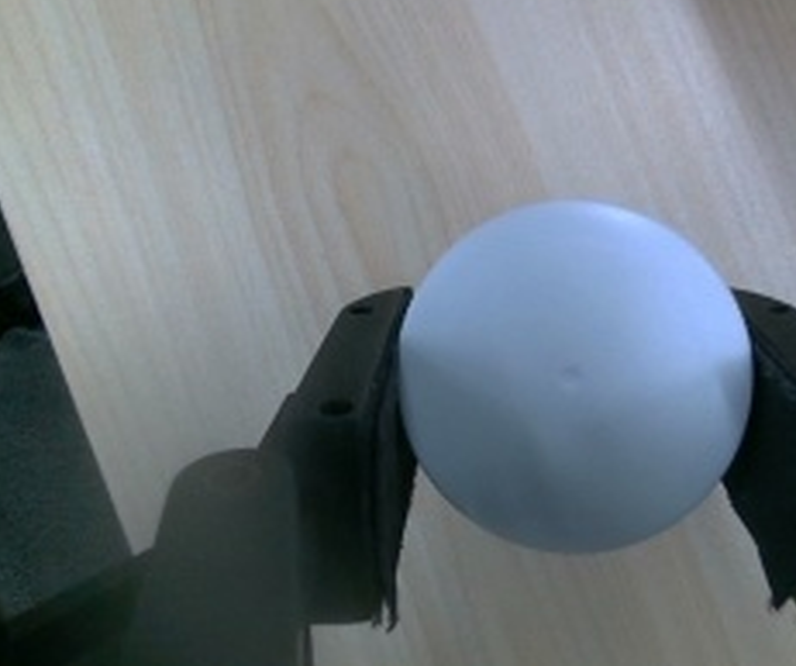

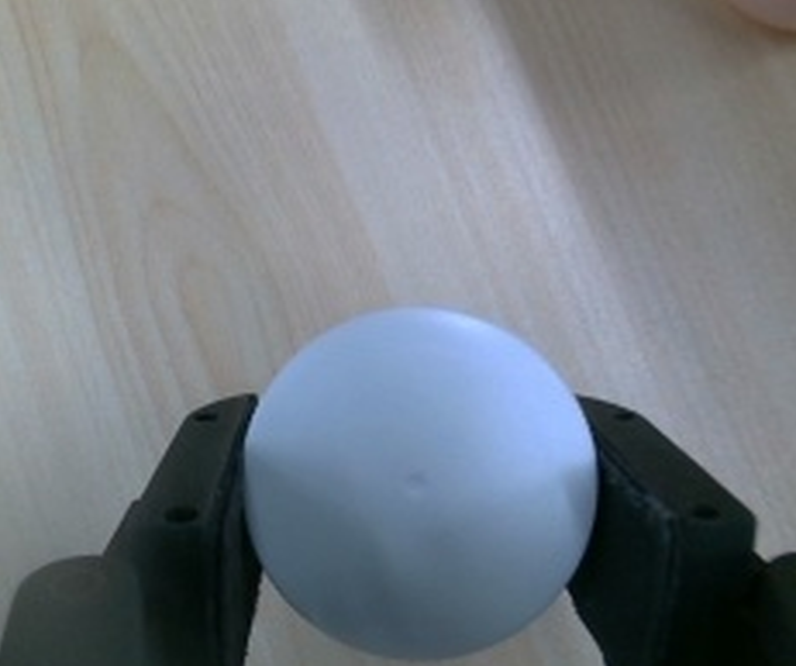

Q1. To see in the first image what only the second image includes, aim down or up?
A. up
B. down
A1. A. up

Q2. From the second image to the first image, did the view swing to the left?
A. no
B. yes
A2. B. yes

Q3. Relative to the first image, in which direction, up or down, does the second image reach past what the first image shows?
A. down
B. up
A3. B. up

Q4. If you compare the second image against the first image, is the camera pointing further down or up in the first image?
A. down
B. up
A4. A. down

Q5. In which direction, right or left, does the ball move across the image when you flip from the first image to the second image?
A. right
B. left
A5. B. left

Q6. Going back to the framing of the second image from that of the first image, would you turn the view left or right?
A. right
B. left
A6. A. right

